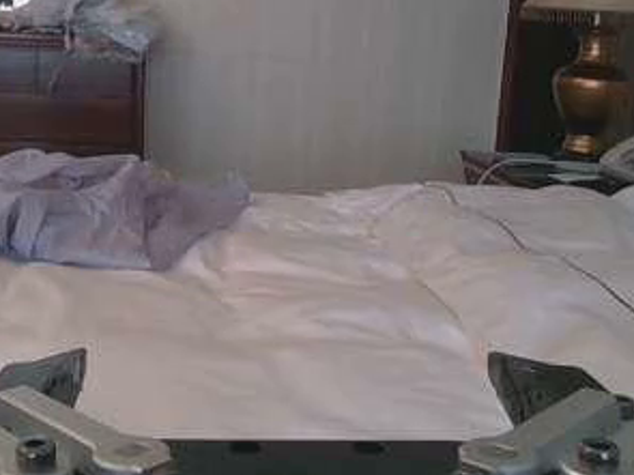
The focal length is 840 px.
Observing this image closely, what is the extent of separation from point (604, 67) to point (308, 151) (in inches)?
60.96

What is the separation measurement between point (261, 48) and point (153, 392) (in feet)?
9.742

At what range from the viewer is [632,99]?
263.7cm

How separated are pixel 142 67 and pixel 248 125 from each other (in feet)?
2.330

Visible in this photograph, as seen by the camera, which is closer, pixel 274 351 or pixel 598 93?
pixel 274 351

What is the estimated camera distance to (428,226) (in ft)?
4.420

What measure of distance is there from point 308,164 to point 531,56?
1057 millimetres

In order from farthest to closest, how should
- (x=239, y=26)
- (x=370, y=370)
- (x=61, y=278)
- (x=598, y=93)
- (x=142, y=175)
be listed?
(x=239, y=26), (x=598, y=93), (x=142, y=175), (x=61, y=278), (x=370, y=370)

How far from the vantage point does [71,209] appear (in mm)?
1194

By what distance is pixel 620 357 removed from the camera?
2.676 ft

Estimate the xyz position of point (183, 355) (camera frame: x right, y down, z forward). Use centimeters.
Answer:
(-13.6, 11.9, 85.7)

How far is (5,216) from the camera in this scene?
1.131m

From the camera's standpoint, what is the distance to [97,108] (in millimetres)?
3065

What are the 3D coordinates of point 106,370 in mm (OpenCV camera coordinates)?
(-203, 128, 807)

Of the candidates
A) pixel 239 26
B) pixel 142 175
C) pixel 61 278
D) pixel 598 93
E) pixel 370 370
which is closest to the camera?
pixel 370 370

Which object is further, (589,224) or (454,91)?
(454,91)

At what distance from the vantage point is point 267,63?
360.9 cm

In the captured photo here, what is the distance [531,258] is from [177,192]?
0.649 m

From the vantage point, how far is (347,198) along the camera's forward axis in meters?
1.761

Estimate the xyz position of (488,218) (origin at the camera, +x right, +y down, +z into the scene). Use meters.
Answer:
(0.276, -0.033, 1.395)

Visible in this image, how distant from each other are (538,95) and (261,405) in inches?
123.19

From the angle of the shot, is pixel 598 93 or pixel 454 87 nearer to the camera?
pixel 598 93

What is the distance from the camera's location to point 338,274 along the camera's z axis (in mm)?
1213
